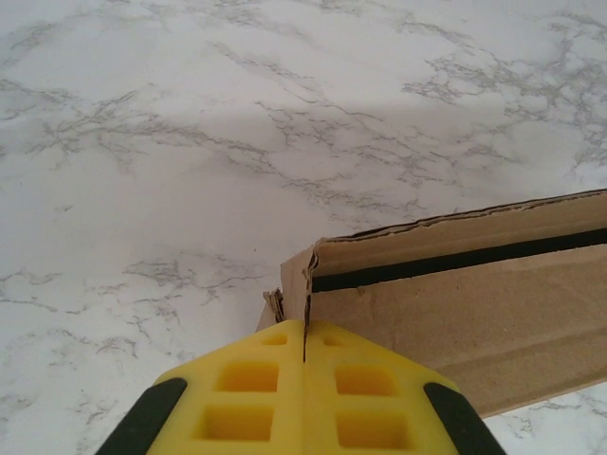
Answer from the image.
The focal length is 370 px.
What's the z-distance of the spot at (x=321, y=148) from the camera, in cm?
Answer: roughly 33.7 cm
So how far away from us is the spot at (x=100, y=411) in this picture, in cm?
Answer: roughly 23.3 cm
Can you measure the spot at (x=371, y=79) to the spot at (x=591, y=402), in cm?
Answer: roughly 34.4 cm
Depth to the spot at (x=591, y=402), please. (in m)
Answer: roughly 0.295 m
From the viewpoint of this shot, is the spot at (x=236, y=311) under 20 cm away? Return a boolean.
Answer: false
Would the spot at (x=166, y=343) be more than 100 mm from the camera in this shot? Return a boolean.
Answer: true
